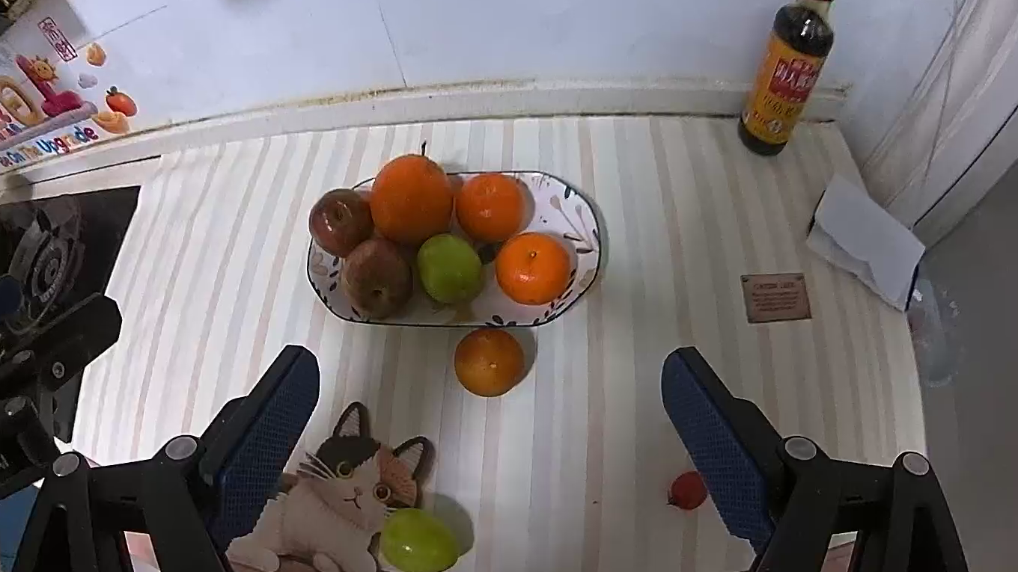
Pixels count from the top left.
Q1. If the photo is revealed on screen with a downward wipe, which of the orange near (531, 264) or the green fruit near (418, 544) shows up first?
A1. the orange

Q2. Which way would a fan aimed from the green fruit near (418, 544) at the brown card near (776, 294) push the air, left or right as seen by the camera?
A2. right

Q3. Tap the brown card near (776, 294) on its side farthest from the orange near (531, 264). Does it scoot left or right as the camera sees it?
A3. left

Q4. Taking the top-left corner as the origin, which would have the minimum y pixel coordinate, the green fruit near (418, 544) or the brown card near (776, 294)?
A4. the brown card

